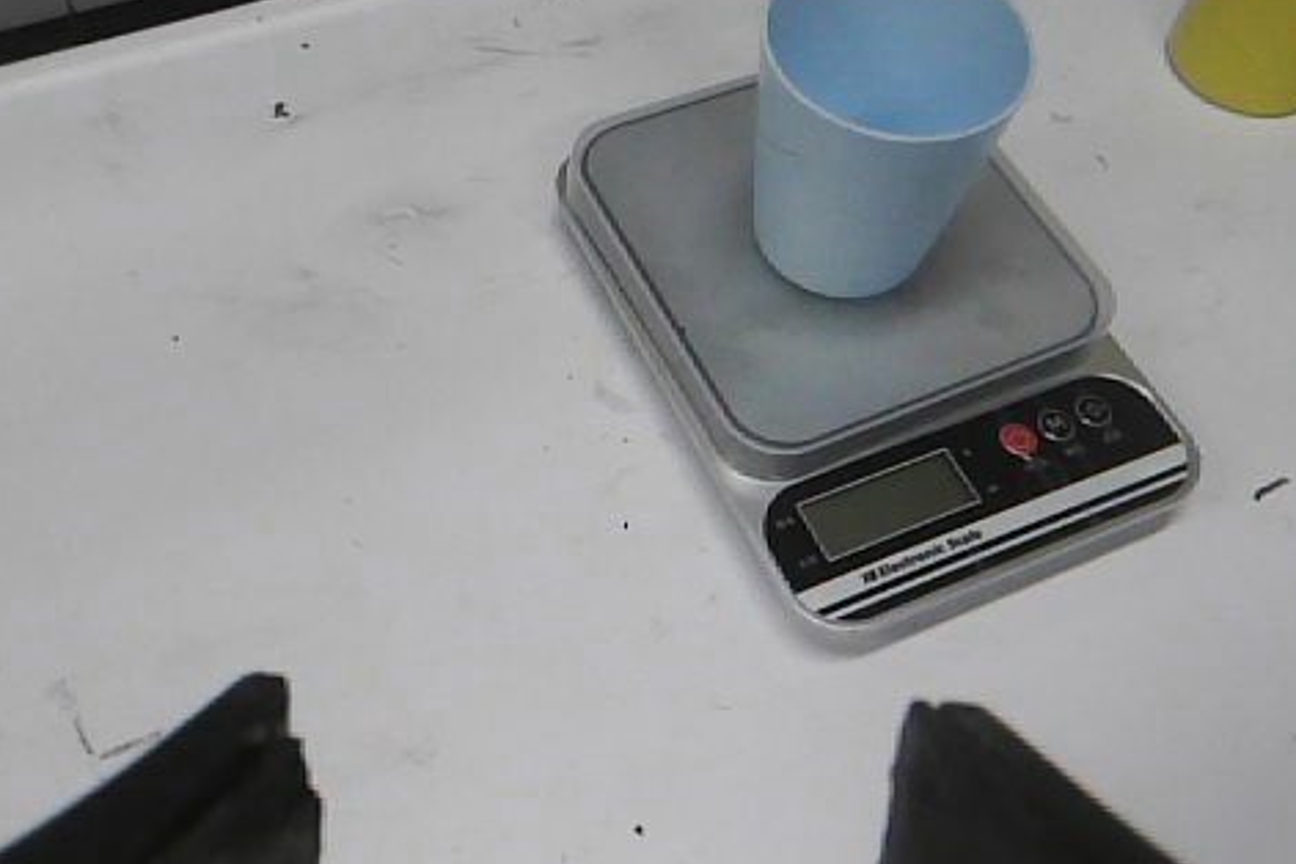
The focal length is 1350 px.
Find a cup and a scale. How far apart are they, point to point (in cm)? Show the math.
Cup: at (892, 50), depth ≈ 40.4 cm
Scale: at (917, 449), depth ≈ 41.9 cm
Difference in the image plane ≈ 11.9 cm
Depth difference = 41.9 − 40.4 = 1.5 cm
Straight-line distance = √(difference in the image plane² + depth difference²) = √(11.9² + 1.5²) = 12.0 cm
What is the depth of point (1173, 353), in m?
0.475
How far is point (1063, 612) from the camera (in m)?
0.418
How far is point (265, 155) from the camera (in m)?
0.495
